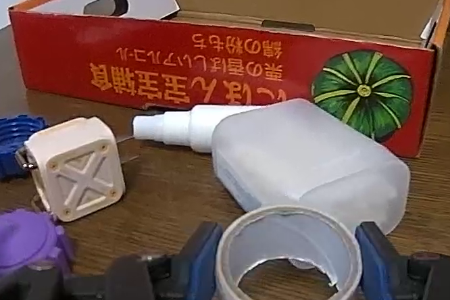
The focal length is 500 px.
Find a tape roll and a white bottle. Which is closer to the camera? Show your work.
Tape roll: pixel (289, 232), depth: about 15.0 cm
White bottle: pixel (173, 128), depth: about 29.4 cm
Compare the depths: 15.0 < 29.4
Closer: tape roll
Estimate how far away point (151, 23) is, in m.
0.314
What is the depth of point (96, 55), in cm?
34.4
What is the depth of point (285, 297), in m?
0.201
